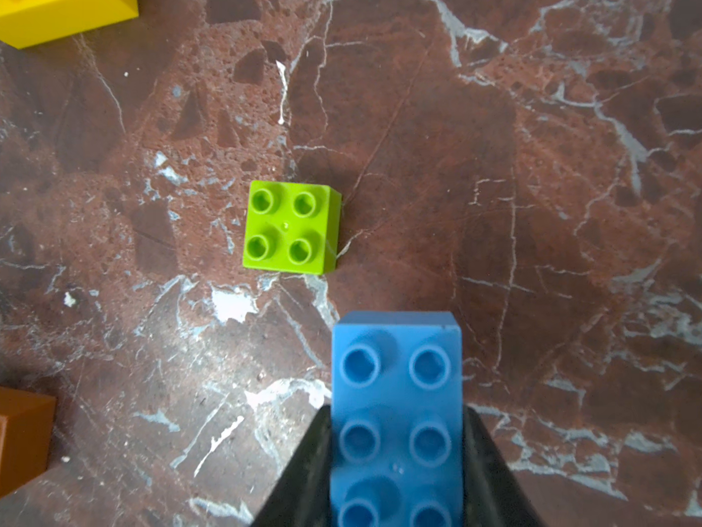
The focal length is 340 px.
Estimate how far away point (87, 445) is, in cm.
15.2
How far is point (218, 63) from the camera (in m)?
0.157
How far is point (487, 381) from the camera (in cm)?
13.9
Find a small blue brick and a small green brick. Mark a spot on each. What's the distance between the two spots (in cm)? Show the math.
Small blue brick: pixel (396, 353), depth ≈ 8.2 cm
Small green brick: pixel (292, 212), depth ≈ 13.0 cm
Offset in the image plane ≈ 5.2 cm
Depth offset = 13.0 - 8.2 = 4.8 cm
Straight-line distance = sqrt(offset in the image plane^2 + depth offset^2) = sqrt(5.2^2 + 4.8^2) = 7.1 cm
